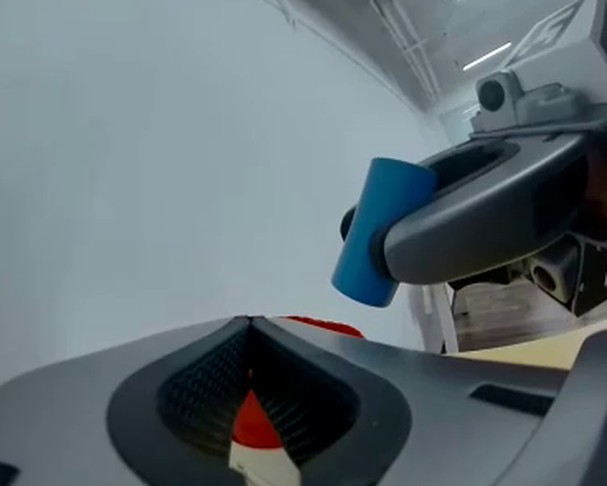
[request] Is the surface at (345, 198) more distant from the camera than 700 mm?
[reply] Yes
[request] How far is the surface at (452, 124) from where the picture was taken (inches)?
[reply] 190.1
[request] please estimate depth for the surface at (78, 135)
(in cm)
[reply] 26.0
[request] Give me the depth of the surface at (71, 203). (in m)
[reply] 0.251
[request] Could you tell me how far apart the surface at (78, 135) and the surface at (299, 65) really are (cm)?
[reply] 91.8
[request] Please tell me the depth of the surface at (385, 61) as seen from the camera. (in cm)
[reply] 292.6
